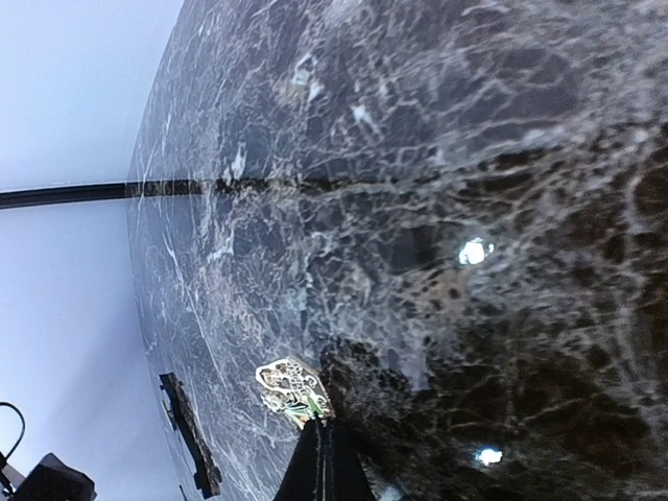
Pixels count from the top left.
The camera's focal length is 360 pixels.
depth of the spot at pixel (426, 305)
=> 2.7 inches
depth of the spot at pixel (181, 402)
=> 13.7 inches
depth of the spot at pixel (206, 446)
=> 10.9 inches
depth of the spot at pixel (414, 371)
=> 2.8 inches
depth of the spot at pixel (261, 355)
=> 5.5 inches
